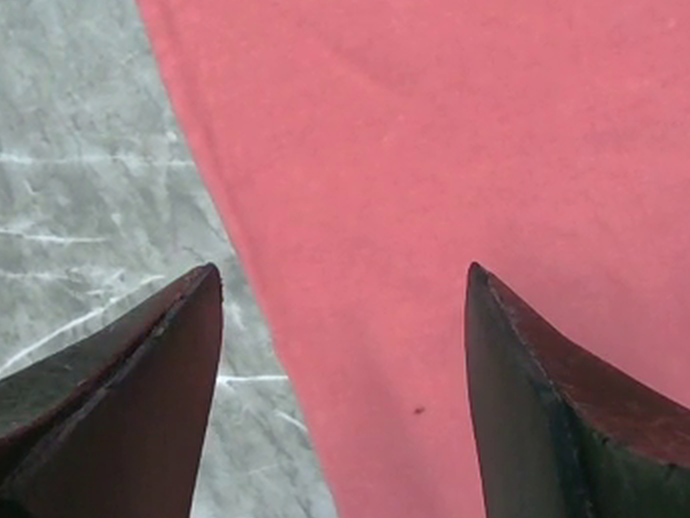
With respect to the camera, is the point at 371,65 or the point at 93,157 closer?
the point at 371,65

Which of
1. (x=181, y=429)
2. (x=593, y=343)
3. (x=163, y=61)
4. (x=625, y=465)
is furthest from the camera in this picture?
(x=163, y=61)

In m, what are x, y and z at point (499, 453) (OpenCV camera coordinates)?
(0.021, 0.027, 0.111)

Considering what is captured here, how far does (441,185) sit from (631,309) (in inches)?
2.85

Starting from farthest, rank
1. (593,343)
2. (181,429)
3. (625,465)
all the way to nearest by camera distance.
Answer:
1. (593,343)
2. (181,429)
3. (625,465)

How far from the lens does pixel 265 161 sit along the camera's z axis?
0.273 meters

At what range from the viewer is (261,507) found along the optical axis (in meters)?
0.296

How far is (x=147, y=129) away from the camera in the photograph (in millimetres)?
283

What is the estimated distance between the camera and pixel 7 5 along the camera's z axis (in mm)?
288

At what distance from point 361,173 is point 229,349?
81 millimetres

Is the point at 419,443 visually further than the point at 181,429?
Yes

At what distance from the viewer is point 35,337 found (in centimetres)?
30.8

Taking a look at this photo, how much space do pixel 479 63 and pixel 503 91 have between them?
0.039 ft

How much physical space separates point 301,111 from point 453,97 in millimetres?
52

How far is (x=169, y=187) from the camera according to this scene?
28.4 centimetres

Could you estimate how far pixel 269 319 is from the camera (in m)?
0.283

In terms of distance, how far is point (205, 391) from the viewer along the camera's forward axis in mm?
138

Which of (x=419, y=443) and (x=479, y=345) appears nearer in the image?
(x=479, y=345)

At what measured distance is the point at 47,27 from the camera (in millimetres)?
286

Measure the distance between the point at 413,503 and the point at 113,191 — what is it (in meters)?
0.154

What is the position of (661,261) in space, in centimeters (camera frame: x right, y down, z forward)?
(9.9, 0.1, 24.5)

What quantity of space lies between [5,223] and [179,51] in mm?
97

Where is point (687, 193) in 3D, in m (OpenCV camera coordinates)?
(0.106, -0.020, 0.240)
